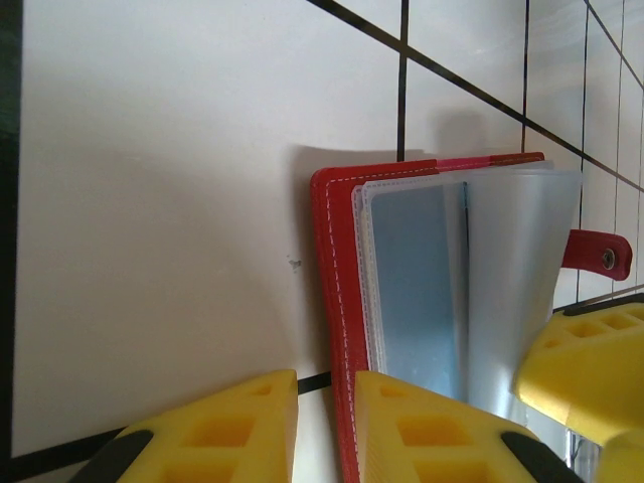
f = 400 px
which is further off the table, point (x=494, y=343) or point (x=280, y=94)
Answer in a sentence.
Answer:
It's point (x=494, y=343).
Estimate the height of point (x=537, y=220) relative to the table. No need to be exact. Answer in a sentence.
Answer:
Its height is 3 centimeters.
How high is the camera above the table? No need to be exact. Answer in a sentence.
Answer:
The camera is at 8 centimeters.
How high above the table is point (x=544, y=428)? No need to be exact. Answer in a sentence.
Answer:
It's 0 centimeters up.
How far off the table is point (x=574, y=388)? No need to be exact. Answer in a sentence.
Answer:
It's 4 centimeters up.
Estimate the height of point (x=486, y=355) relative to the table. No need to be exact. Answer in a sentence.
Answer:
It's 2 centimeters up.
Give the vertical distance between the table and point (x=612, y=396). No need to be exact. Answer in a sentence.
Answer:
Its height is 5 centimeters.
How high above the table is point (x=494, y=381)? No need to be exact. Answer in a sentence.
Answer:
It's 2 centimeters up.
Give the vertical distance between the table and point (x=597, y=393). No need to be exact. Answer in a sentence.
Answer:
It's 5 centimeters up.
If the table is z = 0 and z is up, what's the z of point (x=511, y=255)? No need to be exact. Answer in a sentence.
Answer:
It's 3 centimeters up.
